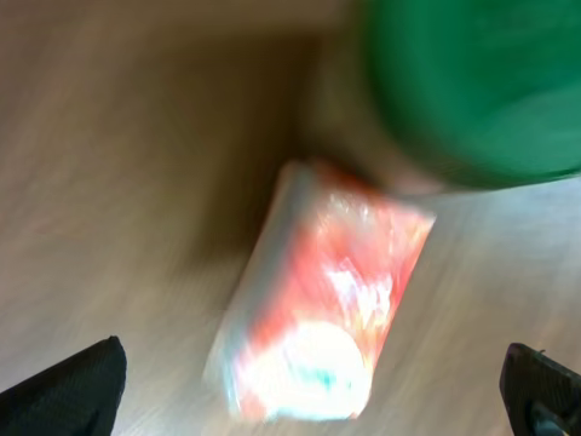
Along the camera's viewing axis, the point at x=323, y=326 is 13.1 cm out.
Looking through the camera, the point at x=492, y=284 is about 16.6 cm away.
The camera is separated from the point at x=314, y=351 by 13.2 cm.
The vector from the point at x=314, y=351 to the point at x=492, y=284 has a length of 8.9 cm.
